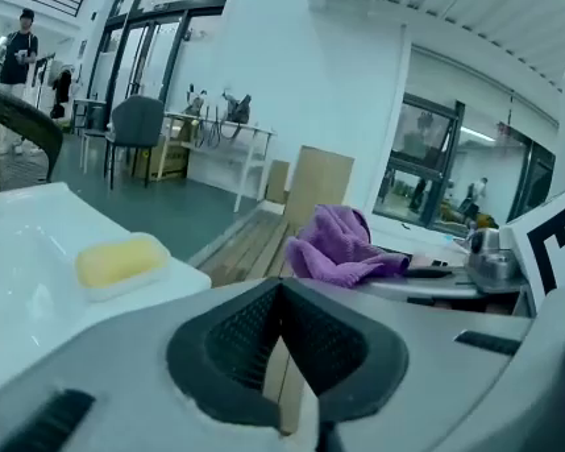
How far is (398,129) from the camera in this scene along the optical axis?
2056 mm

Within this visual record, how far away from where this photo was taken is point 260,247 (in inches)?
59.37

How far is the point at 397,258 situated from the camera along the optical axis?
0.481 feet

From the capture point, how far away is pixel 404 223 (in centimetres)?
239.7

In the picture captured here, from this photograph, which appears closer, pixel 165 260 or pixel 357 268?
pixel 357 268

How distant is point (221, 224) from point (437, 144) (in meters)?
2.722

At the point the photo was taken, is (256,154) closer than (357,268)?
No

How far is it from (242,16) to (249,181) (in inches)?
85.00

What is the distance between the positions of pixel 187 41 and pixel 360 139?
3094 millimetres

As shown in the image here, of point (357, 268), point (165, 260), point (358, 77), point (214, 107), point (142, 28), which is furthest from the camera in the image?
point (142, 28)

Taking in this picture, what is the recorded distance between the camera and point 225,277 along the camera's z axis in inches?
43.34

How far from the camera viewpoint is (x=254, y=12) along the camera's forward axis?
61.01 inches

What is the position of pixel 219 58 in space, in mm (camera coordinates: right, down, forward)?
(-804, -2047, 1843)

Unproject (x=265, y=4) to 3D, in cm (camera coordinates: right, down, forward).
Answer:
(-20.2, -267.6, 148.9)

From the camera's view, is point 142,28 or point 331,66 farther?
point 142,28

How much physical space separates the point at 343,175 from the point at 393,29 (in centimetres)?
189.0

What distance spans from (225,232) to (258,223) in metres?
0.543

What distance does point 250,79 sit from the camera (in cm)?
189.6

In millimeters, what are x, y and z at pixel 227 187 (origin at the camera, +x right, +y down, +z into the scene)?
(-652, -435, 2250)

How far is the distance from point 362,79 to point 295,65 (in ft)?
2.582

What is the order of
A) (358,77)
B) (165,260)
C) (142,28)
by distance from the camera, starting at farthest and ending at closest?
(142,28) > (358,77) > (165,260)

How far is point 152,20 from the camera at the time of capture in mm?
1941

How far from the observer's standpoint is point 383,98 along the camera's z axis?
1748mm
